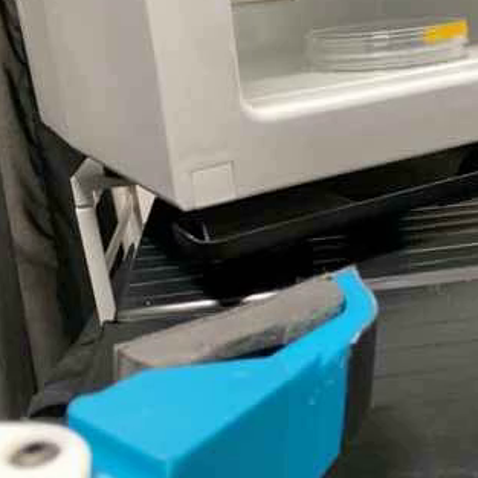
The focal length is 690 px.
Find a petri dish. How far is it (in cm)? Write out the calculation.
Pixel: (388, 43)
Opposite edges: (307, 51), (467, 40)
Apparent size = √((467 - 307)² + (51 - 40)²) = 160 px
Actual size ≈ 9.7 cm
Distance from the camera = focal length × actual size / apparent size = 690 × 9.7 / 160 = 41.8 cm
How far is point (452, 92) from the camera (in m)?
0.341
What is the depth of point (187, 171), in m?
0.285
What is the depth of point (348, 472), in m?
0.191
